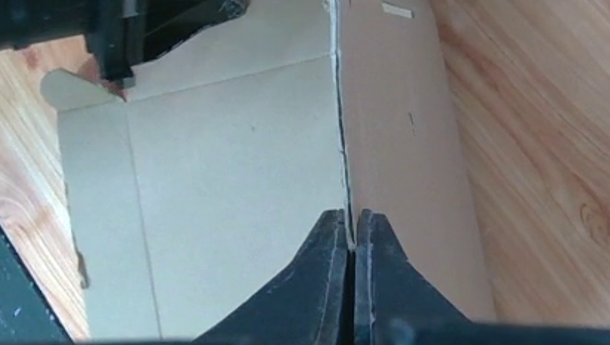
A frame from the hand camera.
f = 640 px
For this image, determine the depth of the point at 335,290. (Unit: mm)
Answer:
94 millimetres.
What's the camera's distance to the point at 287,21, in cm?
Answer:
39.6 centimetres.
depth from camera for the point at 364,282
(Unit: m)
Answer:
0.098 metres.
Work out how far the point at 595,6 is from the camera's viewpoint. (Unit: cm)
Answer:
32.4 centimetres.
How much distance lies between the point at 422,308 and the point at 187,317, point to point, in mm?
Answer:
383 millimetres.
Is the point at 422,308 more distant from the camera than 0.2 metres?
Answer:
No.
